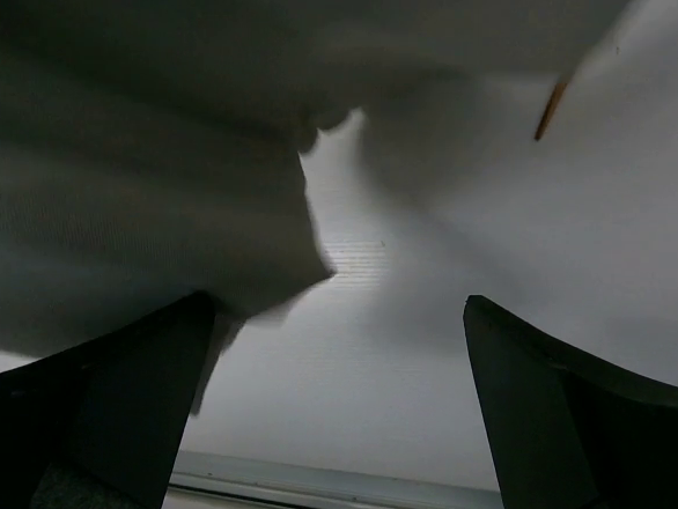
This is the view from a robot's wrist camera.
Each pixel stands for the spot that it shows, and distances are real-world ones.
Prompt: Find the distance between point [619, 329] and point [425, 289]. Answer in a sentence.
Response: Between point [619, 329] and point [425, 289], the distance is 14.3 cm.

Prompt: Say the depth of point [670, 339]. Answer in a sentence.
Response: The z-distance from the camera to point [670, 339] is 30.3 cm.

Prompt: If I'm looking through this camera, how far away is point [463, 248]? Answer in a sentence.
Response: Point [463, 248] is at a depth of 36.0 cm.

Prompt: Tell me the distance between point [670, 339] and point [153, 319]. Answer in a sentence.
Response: In the real scene, point [670, 339] and point [153, 319] are separated by 33.4 cm, point to point.

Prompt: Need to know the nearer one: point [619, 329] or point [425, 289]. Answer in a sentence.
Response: Weighing point [619, 329] against point [425, 289] for camera distance, the nearer is point [619, 329].

